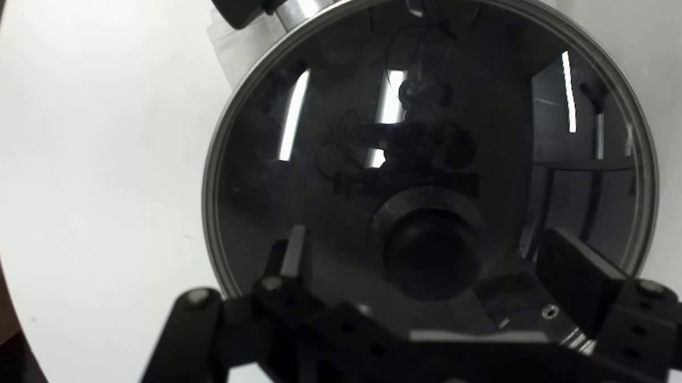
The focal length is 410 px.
> Farther one, the point at (x=587, y=258) or the knob @ (x=432, y=256)?
The knob @ (x=432, y=256).
> What's the distance to the point at (x=350, y=339) from the camera position? Roughly is fine. Spell it out.
Nine centimetres.
> For the point at (x=6, y=98) and the point at (x=639, y=298), whose distance to the camera is larger?
The point at (x=6, y=98).
> Along the viewing direction, how far away is the point at (x=601, y=360)? Roughly is fine. Spell it out.
Eight centimetres.
